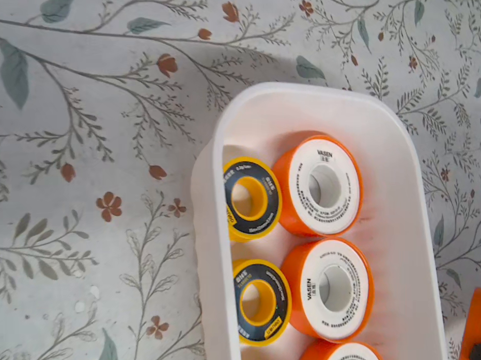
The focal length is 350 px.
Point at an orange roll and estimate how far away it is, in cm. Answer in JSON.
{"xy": [315, 171], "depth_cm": 25.4}
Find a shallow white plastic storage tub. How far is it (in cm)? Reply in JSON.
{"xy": [277, 113], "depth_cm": 23.3}
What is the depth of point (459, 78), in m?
0.376
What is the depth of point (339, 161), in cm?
25.4
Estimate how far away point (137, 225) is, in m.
0.222
